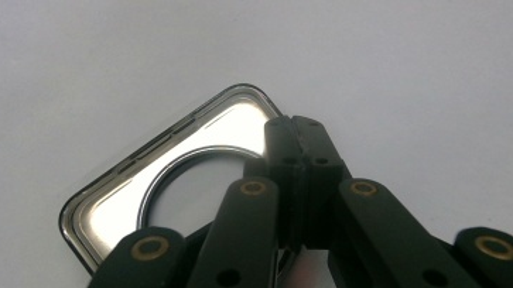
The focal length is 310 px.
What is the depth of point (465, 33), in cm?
13.3
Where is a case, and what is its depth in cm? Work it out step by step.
Position in the image: (132, 198)
Edge pixels: (68, 244), (271, 101)
Apparent size = sqrt((271 - 68)**2 + (244 - 101)**2) = 248 px
True size ~ 8.8 cm
Depth = focal length * true size / apparent size = 310 * 8.8 / 248 = 11.0 cm
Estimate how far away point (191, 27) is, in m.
0.12
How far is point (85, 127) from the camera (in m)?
0.11
